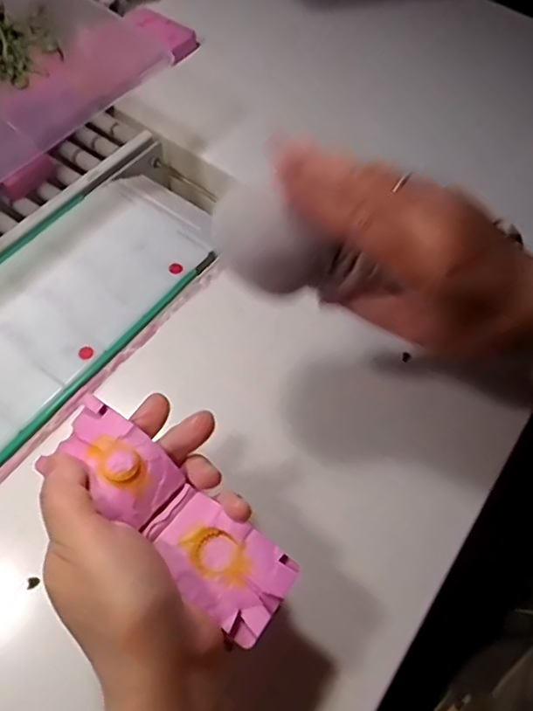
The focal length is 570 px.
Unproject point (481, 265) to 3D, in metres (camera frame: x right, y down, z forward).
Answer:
(0.105, -0.044, 0.275)

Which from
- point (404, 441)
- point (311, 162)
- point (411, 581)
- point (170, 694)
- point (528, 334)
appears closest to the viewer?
point (170, 694)

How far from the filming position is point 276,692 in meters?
0.308

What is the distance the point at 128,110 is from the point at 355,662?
494 mm

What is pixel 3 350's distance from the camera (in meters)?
0.385

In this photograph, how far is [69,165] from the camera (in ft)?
1.603

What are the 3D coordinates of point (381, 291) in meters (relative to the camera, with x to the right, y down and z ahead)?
(0.059, -0.033, 0.290)

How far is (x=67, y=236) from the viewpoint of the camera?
0.430 metres

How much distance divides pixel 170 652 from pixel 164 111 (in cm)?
47.4

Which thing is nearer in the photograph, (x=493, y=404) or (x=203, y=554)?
(x=203, y=554)

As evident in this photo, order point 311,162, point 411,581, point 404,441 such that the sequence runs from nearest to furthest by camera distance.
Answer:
point 311,162 < point 411,581 < point 404,441

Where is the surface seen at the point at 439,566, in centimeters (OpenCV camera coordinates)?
(10.6, 13.0, 34.7)

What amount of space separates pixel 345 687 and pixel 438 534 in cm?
10.6

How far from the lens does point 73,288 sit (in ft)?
1.350

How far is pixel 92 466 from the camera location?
27.9 centimetres

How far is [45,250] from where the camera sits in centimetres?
42.1

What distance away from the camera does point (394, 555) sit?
1.148 ft

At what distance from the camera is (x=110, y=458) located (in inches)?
10.91

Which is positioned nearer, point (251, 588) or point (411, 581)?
point (251, 588)

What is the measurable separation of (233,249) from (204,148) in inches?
10.74

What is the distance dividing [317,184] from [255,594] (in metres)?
0.191

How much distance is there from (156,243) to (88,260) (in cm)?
5.3
